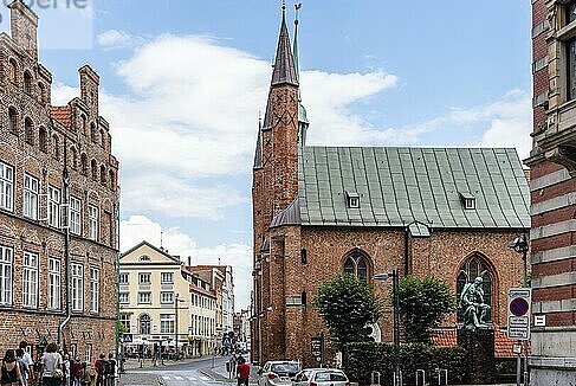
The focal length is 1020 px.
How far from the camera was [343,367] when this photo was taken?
4953 cm

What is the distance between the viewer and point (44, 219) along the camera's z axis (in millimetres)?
43440

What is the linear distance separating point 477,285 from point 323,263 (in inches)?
430

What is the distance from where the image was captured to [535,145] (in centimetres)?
2540

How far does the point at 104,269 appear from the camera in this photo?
5331cm

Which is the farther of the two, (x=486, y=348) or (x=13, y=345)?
(x=486, y=348)

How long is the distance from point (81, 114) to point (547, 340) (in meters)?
31.1

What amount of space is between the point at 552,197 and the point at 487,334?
81.3 feet

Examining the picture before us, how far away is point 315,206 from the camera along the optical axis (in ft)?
211

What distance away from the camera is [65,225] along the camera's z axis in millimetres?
46194

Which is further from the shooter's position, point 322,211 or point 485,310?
point 322,211

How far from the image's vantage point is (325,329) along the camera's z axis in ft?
204

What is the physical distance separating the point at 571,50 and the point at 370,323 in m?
34.4

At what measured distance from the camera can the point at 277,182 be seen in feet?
217

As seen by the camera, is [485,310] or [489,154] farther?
[489,154]

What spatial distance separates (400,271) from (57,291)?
24.9 m

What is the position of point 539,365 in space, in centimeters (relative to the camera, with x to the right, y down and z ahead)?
(607, 415, 2476)

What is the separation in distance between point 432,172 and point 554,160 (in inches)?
1834

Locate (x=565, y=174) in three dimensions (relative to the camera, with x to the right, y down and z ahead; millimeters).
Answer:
(6501, -428, 24077)

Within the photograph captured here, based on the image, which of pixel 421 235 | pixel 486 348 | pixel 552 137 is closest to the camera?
pixel 552 137

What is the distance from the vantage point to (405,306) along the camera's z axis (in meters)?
55.6

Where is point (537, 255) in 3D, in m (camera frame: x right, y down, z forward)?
(6.13, 1.53, 25.26)

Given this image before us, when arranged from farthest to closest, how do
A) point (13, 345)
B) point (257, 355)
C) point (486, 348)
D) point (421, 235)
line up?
point (257, 355)
point (421, 235)
point (486, 348)
point (13, 345)
